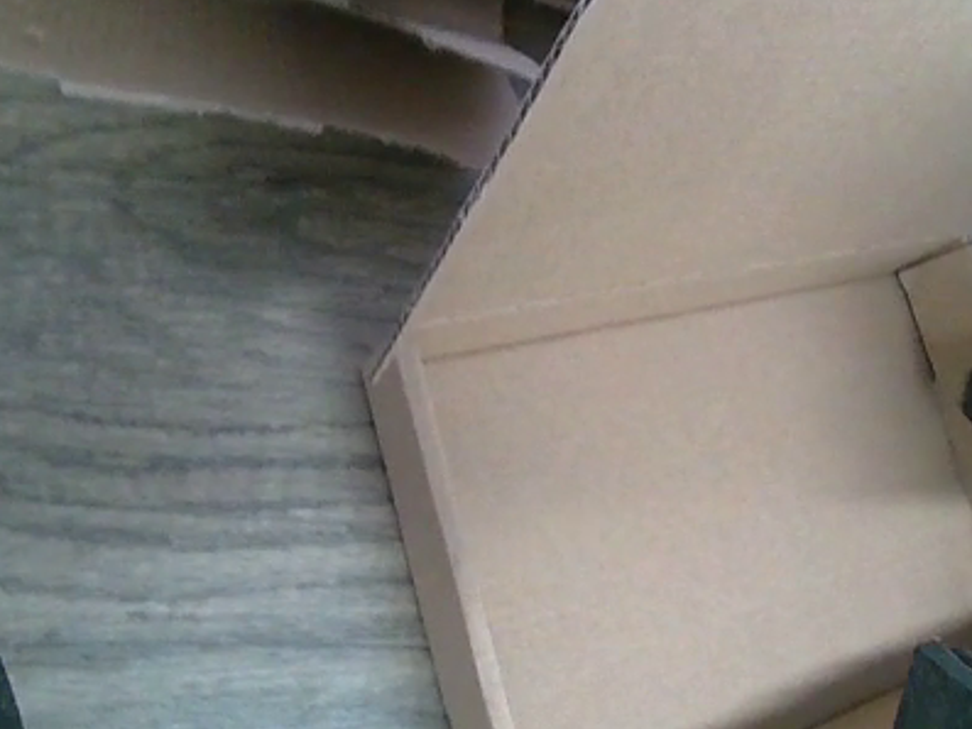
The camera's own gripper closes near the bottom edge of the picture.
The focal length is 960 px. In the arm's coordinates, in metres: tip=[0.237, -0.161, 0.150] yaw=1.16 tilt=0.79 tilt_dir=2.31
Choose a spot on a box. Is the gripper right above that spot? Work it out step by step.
Box: at (914, 8)
Going straight down, the gripper lands at: (228, 666)
Error right in the image ≈ 0.090 m
Error up in the image ≈ 0.110 m
Image right, in the arm's axes = (cos(yaw), sin(yaw)) = (cos(1.16), sin(1.16)) = (0.399, 0.917)
Image up, in the arm's axes = (-sin(yaw), cos(yaw)) = (-0.917, 0.399)
Move = error right × image right + error up × image up = 0.090 × (0.399, 0.917) + 0.110 × (-0.917, 0.399) = (-0.065, 0.126) m
New position = tip + move = (0.237, -0.161) + (-0.065, 0.126) = (0.172, -0.035) m
Length of the move = √((-0.065)² + 0.126²) = 0.142 m
Lined up (within 0.02 m)? 0.142 ≥ 0.02, so no
